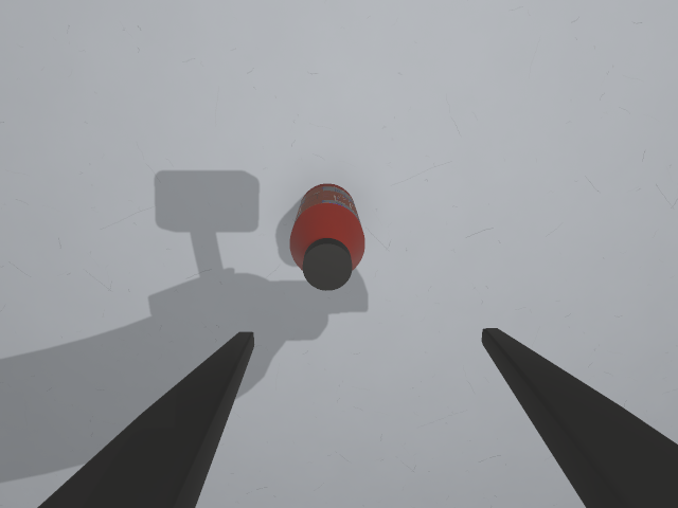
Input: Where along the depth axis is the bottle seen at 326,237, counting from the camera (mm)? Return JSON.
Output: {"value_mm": 267}
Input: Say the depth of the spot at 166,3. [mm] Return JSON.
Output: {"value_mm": 349}
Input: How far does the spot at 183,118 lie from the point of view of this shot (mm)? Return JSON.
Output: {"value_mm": 377}
